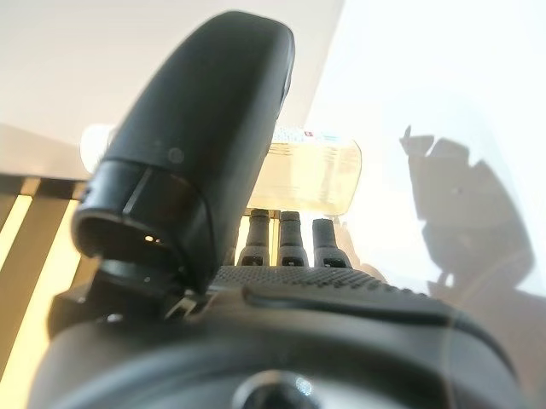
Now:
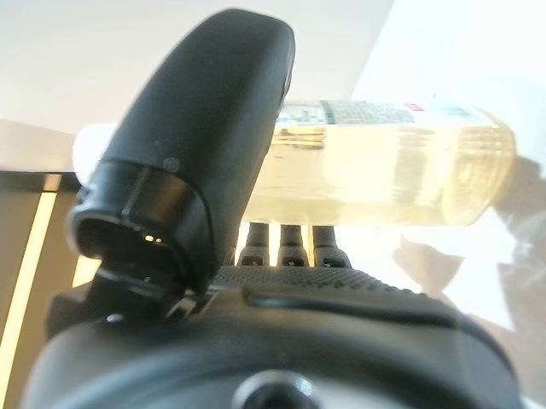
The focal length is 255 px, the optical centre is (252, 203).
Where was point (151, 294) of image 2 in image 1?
on the gripper
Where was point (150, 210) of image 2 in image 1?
on the gripper
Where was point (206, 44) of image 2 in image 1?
on the gripper
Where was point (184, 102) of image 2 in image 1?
on the gripper
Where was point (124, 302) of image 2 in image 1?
on the gripper
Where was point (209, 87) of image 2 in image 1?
on the gripper
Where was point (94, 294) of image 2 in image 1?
on the gripper
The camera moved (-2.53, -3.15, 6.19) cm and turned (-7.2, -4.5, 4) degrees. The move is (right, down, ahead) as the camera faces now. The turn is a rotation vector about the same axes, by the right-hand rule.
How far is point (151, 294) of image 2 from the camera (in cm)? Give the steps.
Match in image 1: it moves with the camera, so can't triangulate
Depth by eye ≈ 5.7 cm
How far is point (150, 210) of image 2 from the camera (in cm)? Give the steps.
Match in image 1: it moves with the camera, so can't triangulate
Depth by eye ≈ 4.9 cm
